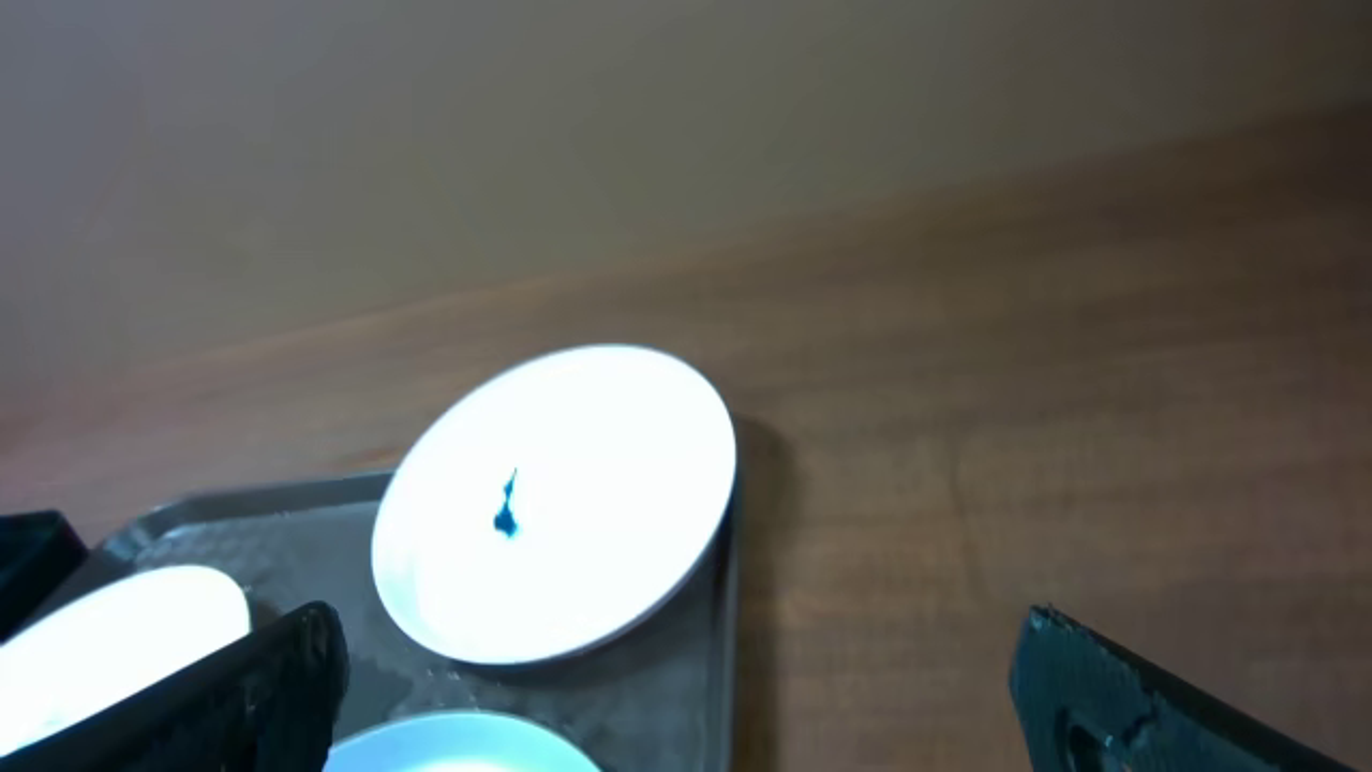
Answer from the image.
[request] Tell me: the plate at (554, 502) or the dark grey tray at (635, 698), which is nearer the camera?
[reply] The dark grey tray
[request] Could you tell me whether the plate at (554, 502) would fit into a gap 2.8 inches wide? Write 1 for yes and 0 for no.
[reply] 0
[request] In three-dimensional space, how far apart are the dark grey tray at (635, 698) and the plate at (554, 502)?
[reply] 11.3 centimetres
